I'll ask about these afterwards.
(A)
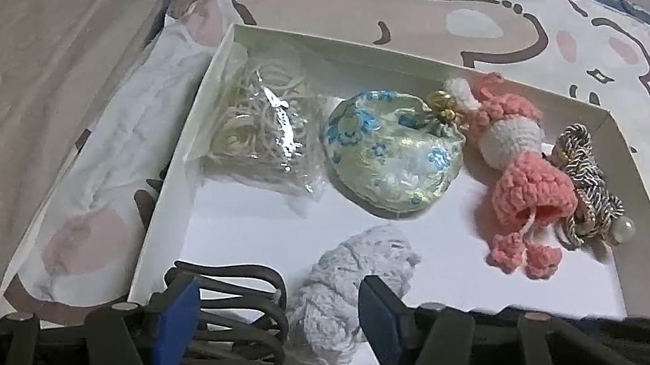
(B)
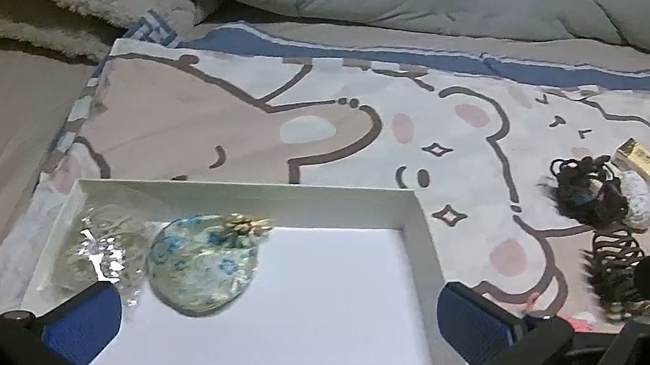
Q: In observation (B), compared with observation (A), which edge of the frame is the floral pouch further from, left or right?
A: Right.
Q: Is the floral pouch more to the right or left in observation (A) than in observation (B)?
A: Right.
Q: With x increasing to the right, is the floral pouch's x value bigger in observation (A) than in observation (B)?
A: Yes.
